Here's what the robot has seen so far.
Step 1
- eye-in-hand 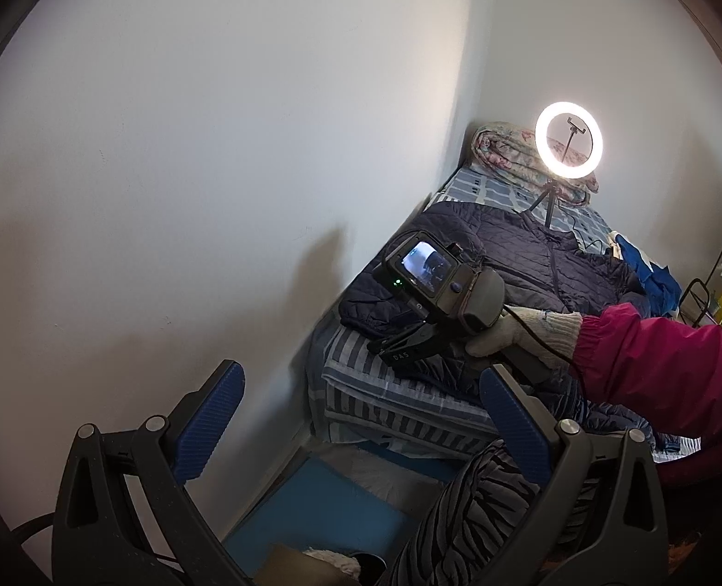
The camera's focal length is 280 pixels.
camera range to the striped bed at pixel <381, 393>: 36 cm
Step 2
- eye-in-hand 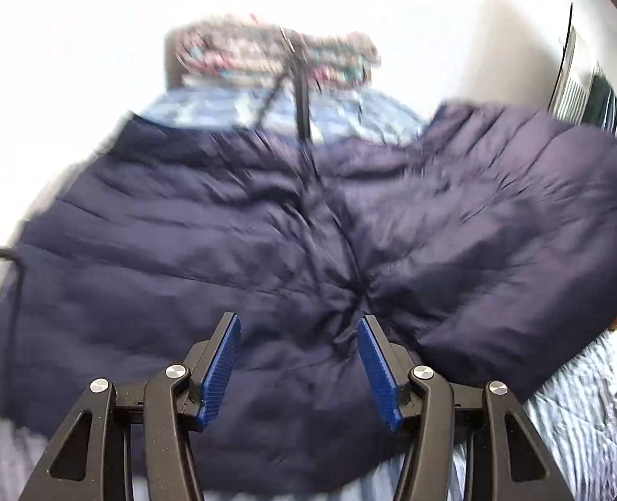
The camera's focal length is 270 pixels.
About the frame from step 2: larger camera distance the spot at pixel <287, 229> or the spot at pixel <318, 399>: The spot at pixel <287, 229>
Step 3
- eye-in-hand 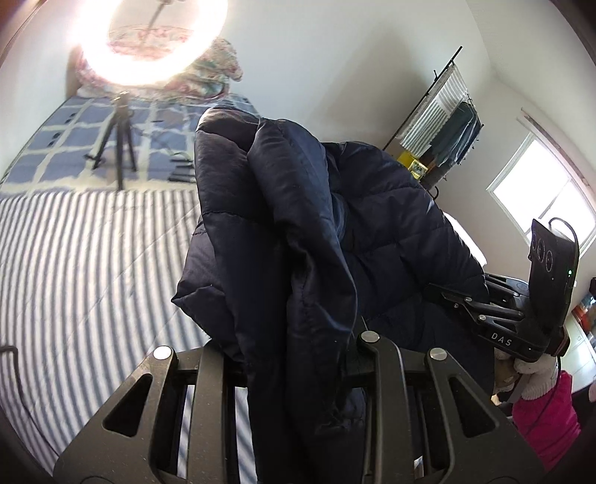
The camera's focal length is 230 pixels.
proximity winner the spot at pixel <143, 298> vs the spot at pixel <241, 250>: The spot at pixel <241, 250>
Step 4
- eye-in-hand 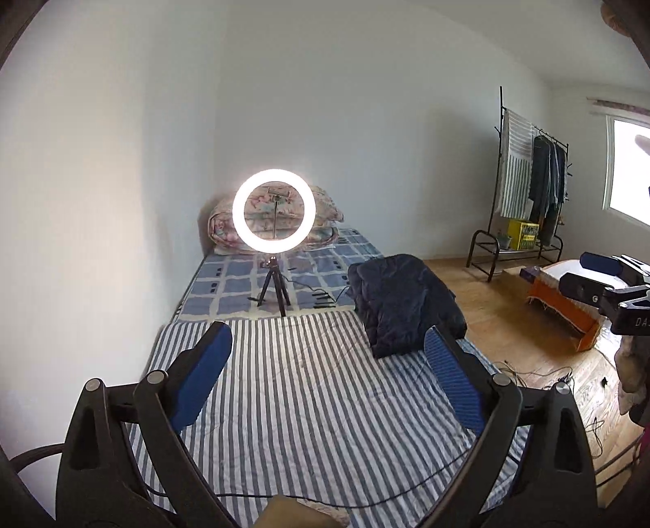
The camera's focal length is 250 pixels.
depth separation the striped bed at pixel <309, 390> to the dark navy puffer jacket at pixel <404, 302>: 12 cm
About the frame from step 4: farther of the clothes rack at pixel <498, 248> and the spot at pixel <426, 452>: The clothes rack at pixel <498, 248>
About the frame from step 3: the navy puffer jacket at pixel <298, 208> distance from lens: 9 cm
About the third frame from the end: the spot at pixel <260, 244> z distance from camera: 24 cm
